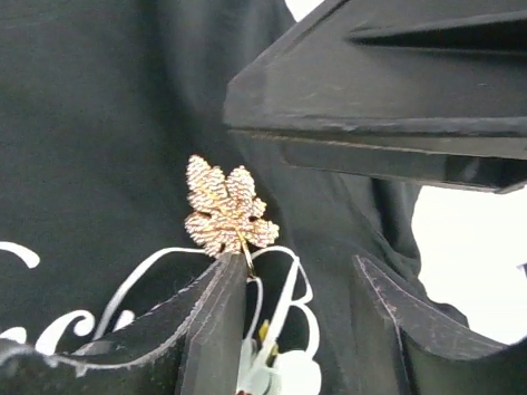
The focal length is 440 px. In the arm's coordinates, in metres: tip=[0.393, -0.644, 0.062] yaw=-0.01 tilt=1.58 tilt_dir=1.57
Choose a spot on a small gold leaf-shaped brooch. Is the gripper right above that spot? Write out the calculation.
Small gold leaf-shaped brooch: pixel (224, 223)
Going straight down, the gripper lands at: (296, 263)
Error right in the image: about -0.015 m
Error up in the image: about 0.024 m
Image right, in the arm's axes = (cos(yaw), sin(yaw)) = (cos(-0.01), sin(-0.01)) = (1.000, -0.010)
Image up, in the arm's axes = (-sin(yaw), cos(yaw)) = (0.010, 1.000)
Move = error right * image right + error up * image up = -0.015 * (1.000, -0.010) + 0.024 * (0.010, 1.000) = (-0.015, 0.024) m
New position = tip + move = (0.393, -0.644) + (-0.015, 0.024) = (0.378, -0.620) m
Length of the move = sqrt((-0.015)^2 + 0.024^2) = 0.028 m
Lined up (within 0.02 m)? 0.028 >= 0.02, so no
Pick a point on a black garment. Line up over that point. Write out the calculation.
Black garment: pixel (96, 50)
Going straight down, the gripper lands at: (296, 263)
Error right in the image: about -0.083 m
Error up in the image: about 0.068 m
Image right, in the arm's axes = (cos(yaw), sin(yaw)) = (cos(-0.01), sin(-0.01)) = (1.000, -0.010)
Image up, in the arm's axes = (-sin(yaw), cos(yaw)) = (0.010, 1.000)
Move = error right * image right + error up * image up = -0.083 * (1.000, -0.010) + 0.068 * (0.010, 1.000) = (-0.082, 0.069) m
New position = tip + move = (0.393, -0.644) + (-0.082, 0.069) = (0.311, -0.575) m
Length of the move = sqrt((-0.082)^2 + 0.069^2) = 0.107 m
Lined up to begin with (within 0.02 m)? 0.107 >= 0.02, so no
